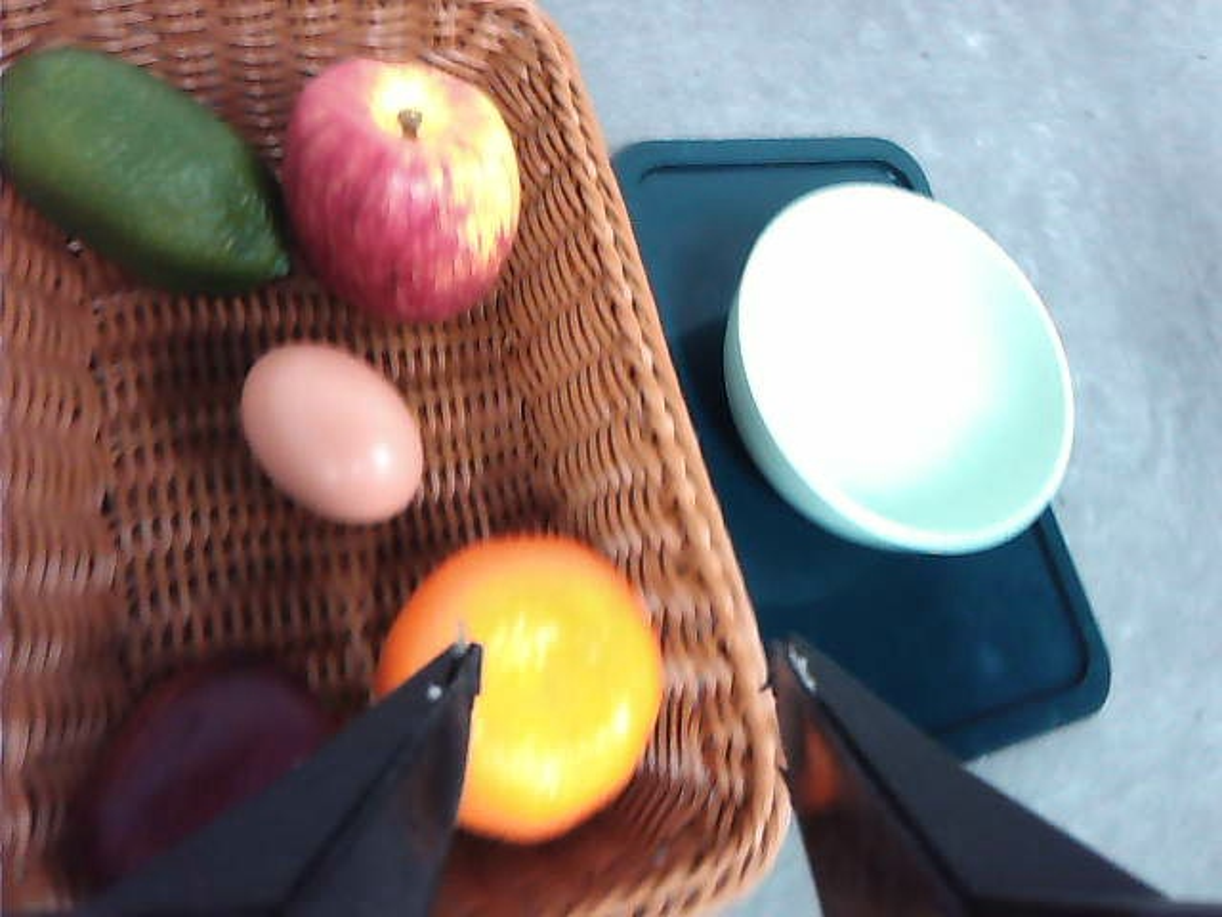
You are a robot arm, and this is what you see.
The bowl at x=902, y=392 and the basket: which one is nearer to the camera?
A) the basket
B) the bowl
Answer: A)
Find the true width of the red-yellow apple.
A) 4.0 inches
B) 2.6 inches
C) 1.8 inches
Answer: B)
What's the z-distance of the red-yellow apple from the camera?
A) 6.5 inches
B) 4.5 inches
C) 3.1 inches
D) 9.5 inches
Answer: D)
